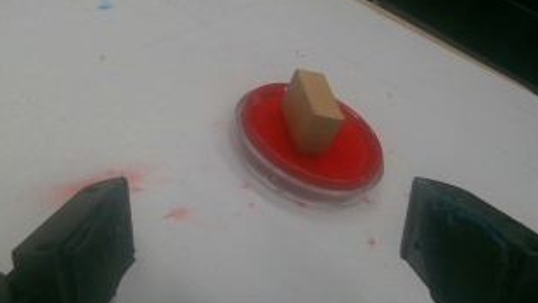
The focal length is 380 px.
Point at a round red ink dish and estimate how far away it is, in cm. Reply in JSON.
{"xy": [348, 165], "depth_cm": 17.8}
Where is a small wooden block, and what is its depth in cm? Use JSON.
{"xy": [312, 111], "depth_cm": 16.0}
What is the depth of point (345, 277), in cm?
15.3
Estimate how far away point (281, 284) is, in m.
0.142
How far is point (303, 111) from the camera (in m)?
0.166
